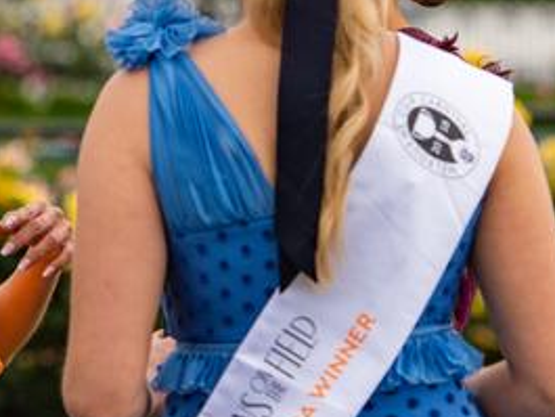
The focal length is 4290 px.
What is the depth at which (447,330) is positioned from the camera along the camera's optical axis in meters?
5.01

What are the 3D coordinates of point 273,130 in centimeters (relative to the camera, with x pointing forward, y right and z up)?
(475, 0, 9)

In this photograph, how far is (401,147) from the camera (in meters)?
4.79

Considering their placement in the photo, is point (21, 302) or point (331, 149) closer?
point (331, 149)

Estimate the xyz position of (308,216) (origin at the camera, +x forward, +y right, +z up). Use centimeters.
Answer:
(465, 3, -1)

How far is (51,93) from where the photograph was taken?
2216cm

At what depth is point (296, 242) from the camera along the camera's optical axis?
467 centimetres

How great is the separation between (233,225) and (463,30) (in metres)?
25.1

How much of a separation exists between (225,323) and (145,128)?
0.29 metres

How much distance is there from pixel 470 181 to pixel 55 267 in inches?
40.9

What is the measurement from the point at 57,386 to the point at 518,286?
578 cm

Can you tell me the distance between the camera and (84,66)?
75.1ft

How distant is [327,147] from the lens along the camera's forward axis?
15.3 ft

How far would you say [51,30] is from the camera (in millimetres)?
22662

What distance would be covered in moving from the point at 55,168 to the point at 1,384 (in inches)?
27.4

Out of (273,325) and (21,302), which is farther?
(21,302)

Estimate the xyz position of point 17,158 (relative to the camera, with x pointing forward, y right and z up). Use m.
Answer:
(10.65, -0.65, 0.12)

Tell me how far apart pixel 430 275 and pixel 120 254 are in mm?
372

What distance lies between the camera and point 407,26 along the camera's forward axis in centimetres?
530

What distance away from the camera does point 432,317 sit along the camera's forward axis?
4959 millimetres

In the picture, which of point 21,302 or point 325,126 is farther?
point 21,302
